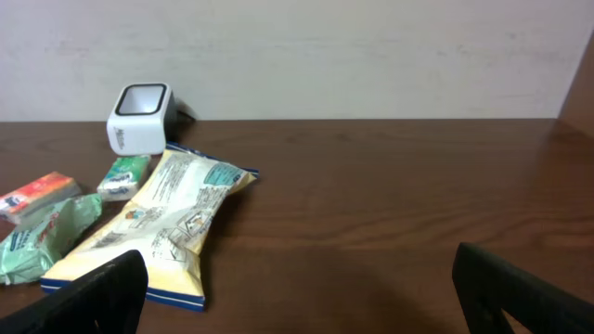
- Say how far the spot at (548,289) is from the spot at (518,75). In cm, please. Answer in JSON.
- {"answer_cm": 65.8}
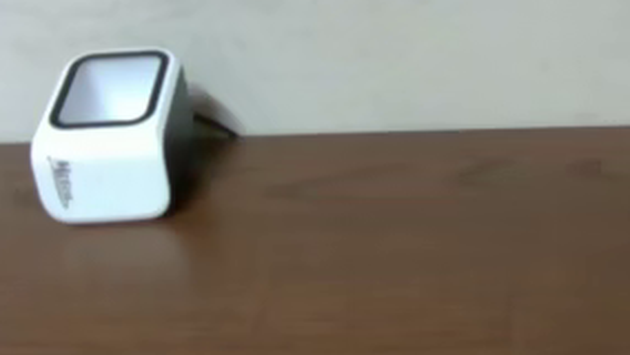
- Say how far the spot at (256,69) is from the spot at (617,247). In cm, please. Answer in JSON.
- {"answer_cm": 32.9}
